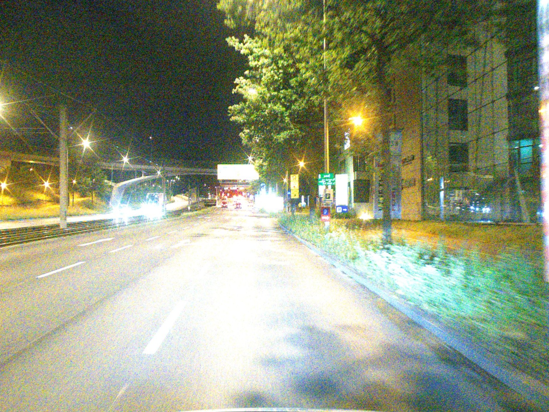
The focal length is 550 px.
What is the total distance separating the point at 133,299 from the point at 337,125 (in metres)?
22.6

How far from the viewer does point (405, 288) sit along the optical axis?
28.0 ft

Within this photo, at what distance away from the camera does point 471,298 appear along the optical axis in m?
7.31

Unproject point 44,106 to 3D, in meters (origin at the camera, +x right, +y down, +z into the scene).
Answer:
(-13.81, -5.65, 32.79)

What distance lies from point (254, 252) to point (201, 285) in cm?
780

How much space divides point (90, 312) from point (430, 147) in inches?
1602

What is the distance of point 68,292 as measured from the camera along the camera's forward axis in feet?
31.2

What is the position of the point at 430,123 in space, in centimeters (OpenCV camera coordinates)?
(1252, -636, 4496)

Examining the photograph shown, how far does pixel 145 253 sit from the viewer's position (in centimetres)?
1719

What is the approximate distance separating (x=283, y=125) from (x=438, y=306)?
26839 millimetres

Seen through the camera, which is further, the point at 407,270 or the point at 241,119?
the point at 241,119

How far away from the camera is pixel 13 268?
12.9 metres

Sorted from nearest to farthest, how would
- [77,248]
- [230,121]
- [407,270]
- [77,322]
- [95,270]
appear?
[77,322] < [407,270] < [95,270] < [77,248] < [230,121]

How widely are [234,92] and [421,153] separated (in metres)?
20.1

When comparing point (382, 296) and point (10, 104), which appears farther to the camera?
point (10, 104)

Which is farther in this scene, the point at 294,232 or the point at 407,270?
the point at 294,232

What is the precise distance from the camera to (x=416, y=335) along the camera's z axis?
22.0ft

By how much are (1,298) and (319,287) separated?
5570mm

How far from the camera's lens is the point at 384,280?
410 inches

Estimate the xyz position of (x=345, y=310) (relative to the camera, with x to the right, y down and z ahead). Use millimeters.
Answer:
(1057, 1486, 8313)

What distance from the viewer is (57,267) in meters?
13.2

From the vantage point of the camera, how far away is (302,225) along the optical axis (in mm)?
31238

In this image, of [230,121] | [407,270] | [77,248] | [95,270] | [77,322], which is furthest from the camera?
[230,121]
